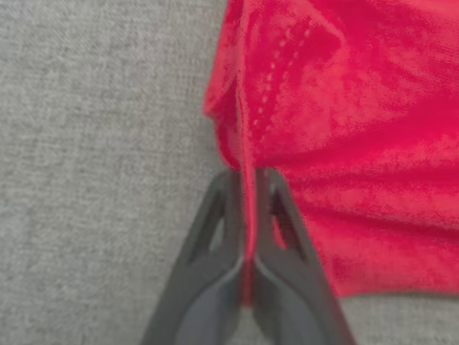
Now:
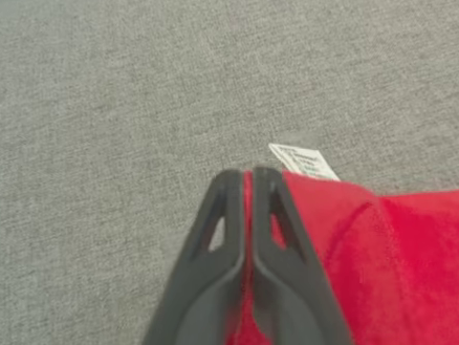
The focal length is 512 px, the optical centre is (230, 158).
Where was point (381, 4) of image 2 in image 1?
out of view
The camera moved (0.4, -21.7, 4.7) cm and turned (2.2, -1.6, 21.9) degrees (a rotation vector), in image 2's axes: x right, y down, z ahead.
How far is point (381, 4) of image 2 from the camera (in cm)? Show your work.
Match in image 1: out of view, so can't triangulate
Depth ≈ 21.9 cm
